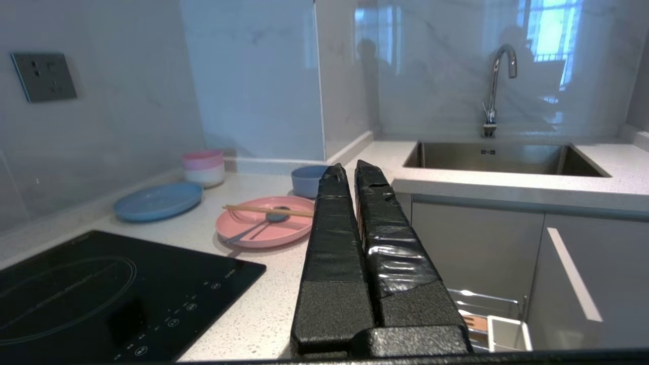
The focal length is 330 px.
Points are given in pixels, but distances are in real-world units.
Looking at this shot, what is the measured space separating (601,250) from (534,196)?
7.61 inches

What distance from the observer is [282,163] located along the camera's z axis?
934 millimetres

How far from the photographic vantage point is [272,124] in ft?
3.01

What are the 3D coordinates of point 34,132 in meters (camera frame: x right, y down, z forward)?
(-0.538, -0.104, 0.626)

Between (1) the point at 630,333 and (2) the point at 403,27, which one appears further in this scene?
(2) the point at 403,27

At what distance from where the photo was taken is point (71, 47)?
0.67 meters

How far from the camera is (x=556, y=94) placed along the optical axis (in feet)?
3.87

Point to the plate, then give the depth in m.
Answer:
(287, 230), 0.600 m

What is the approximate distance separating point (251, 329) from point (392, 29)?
1281 millimetres

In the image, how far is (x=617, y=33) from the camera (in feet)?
3.47

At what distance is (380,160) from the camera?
1043 mm

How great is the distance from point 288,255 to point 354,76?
27.78 inches

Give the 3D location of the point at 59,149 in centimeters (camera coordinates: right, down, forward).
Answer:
(-52.5, -7.6, 66.7)

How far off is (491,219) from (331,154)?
44.2 centimetres

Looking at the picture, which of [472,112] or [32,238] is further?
[472,112]

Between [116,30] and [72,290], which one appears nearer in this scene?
[72,290]

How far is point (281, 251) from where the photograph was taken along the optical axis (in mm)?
551

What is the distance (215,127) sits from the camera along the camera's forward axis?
994mm
